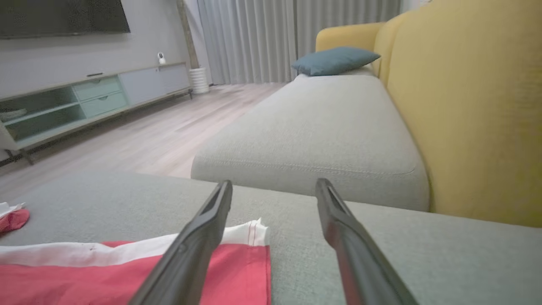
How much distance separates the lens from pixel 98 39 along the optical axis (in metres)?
2.111

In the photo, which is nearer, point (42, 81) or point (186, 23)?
point (42, 81)

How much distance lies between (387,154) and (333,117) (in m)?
0.207

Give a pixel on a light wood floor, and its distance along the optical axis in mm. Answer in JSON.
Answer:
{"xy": [160, 136], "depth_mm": 1730}

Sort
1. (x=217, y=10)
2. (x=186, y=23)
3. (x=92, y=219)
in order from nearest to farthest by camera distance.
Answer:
1. (x=92, y=219)
2. (x=186, y=23)
3. (x=217, y=10)

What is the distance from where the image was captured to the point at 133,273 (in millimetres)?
172

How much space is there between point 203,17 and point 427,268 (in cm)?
440.6

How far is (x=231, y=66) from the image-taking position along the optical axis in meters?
3.727

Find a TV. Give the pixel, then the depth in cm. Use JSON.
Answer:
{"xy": [63, 15], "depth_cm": 174.2}

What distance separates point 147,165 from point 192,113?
114.1 cm

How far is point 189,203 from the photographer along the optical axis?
0.979 feet

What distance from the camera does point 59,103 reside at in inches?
69.85

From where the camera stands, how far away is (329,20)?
9.620 ft

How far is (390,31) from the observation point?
3.992ft

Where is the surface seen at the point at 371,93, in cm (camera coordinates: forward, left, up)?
(84.3, -40.7, 31.0)

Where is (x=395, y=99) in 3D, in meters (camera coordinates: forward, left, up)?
(0.856, -0.517, 0.290)

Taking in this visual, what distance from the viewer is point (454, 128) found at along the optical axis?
1.165 feet

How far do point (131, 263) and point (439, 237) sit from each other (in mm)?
301

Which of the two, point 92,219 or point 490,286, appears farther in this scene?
point 92,219

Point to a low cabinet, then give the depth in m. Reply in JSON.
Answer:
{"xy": [84, 97], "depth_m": 1.778}
